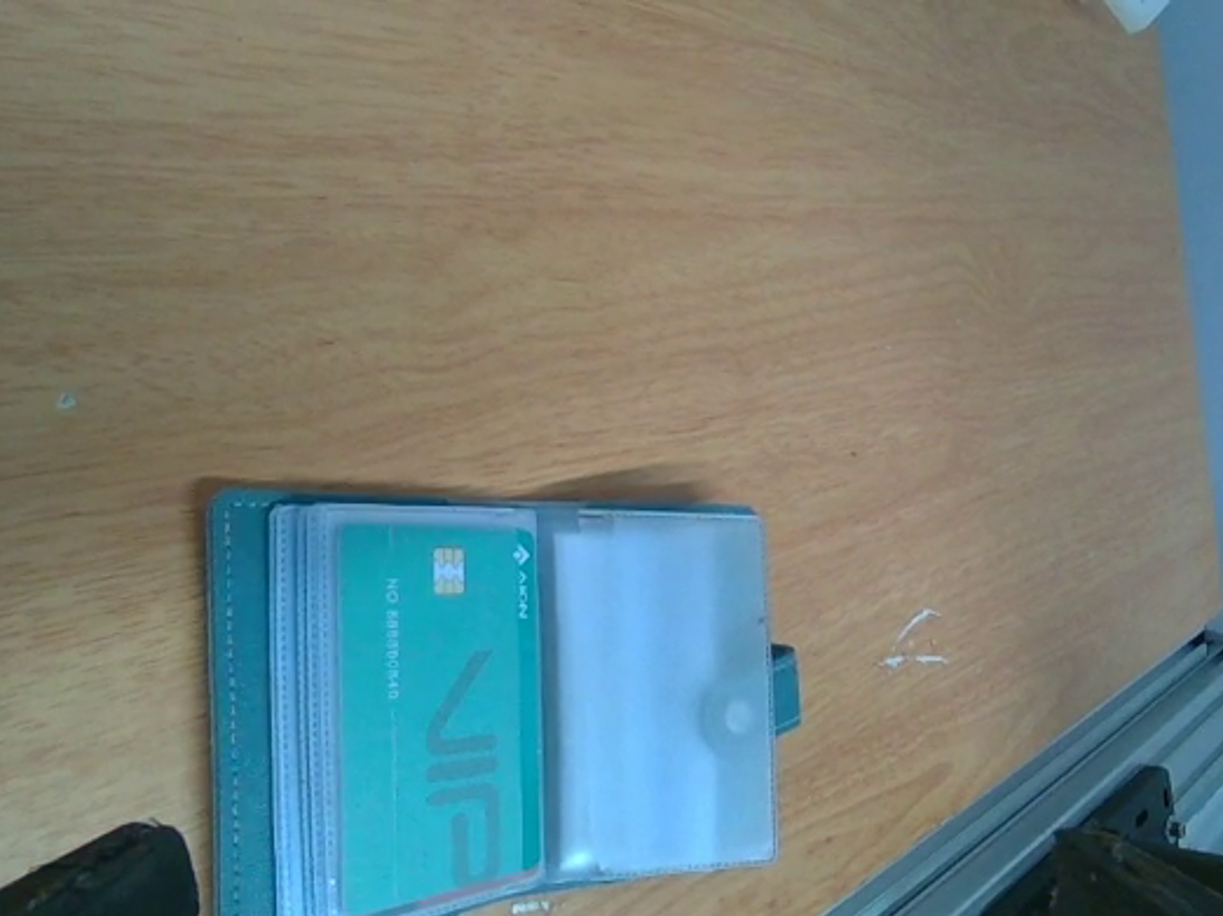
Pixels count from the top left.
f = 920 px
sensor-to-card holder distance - 24 cm
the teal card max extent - 9 cm
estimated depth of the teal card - 21 cm
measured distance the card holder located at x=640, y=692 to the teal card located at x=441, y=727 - 6 cm
